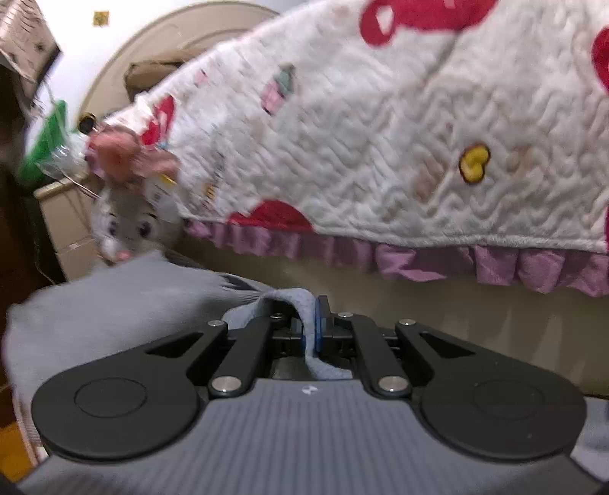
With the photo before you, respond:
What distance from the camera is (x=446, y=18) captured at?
0.713ft

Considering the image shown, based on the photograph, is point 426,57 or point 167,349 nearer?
point 167,349

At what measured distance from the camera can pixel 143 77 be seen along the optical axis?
0.701m

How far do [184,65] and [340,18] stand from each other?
56.9 centimetres

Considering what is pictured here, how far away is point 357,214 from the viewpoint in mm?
344

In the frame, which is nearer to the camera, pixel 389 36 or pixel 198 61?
pixel 389 36

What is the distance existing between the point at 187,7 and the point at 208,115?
964 mm

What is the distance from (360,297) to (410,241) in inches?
5.64

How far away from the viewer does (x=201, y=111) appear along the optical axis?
493 millimetres

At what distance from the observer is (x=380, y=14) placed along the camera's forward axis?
0.266 meters

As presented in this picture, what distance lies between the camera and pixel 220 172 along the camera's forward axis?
0.486 m

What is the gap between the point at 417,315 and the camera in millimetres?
364

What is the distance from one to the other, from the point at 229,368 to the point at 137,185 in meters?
0.513

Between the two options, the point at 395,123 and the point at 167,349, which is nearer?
the point at 167,349

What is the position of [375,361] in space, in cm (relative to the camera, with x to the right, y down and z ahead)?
(1.8, 3.3, 7.0)

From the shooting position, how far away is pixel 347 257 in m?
0.380

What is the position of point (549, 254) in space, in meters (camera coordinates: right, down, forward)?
(0.250, 0.017, 0.220)
